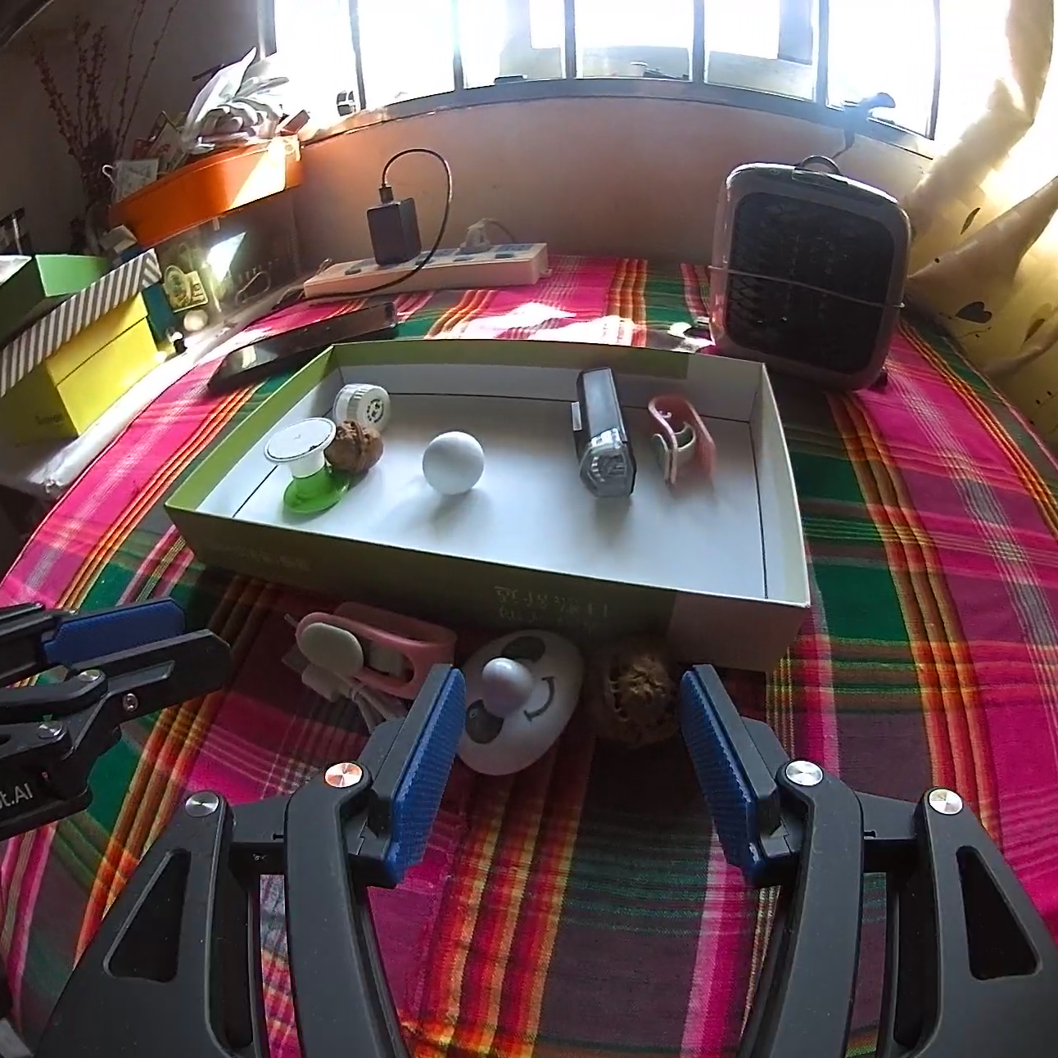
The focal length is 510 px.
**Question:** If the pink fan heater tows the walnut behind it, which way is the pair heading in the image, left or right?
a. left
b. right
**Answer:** b.

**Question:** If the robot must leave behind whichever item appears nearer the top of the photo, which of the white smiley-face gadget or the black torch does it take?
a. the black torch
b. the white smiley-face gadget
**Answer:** b.

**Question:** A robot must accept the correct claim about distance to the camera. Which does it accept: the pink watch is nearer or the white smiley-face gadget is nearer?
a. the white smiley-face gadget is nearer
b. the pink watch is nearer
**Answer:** a.

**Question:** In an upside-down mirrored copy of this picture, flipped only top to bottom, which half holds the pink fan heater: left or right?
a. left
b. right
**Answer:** b.

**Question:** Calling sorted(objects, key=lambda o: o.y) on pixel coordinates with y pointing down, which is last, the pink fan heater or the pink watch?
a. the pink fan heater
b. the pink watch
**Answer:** b.

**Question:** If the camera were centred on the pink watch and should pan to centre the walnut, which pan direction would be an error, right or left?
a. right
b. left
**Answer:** a.

